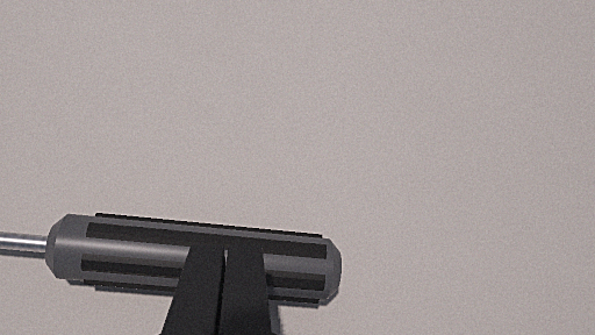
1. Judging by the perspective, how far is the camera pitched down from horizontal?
66 deg
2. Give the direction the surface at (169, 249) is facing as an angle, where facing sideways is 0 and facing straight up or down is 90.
85 deg
